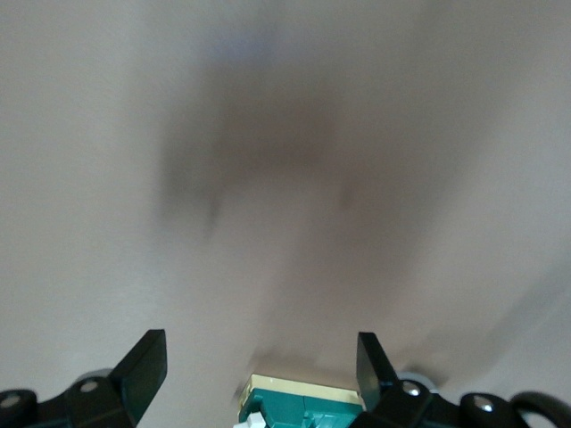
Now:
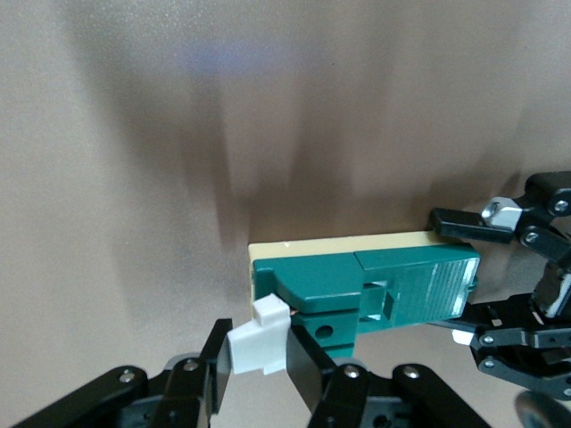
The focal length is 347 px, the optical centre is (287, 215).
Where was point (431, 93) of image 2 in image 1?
hidden
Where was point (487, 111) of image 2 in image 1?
[393, 348]
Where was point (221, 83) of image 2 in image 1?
[272, 311]
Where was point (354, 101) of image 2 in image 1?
[330, 330]
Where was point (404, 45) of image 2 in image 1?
[362, 316]
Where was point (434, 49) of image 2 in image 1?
[376, 320]
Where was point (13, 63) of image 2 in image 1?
[185, 284]
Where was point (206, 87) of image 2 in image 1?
[264, 311]
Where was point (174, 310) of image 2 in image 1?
[197, 391]
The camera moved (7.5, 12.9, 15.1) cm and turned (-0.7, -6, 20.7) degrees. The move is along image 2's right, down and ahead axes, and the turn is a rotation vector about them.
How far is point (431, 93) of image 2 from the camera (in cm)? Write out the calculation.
Same point in image 1: hidden, so can't triangulate
Depth by eye ≈ 16.6 cm
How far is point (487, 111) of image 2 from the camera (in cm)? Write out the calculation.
Same point in image 1: (393, 348)
Lens distortion: small
Without the rotation = (393, 348) rotated by (0.7, 6, -20.7) degrees = (475, 295)
Shift in y = 295 - 111 = 184 px
Pixels from centre = 295 - 215 = 80 px
Depth = (focal length × move down - pixels from centre × move ahead) / shift = (347 × 12.9 - 80 × 15.1) / 184 = (4476.3 - 1208) / 184 = 3268.3 / 184 = 17.8 cm
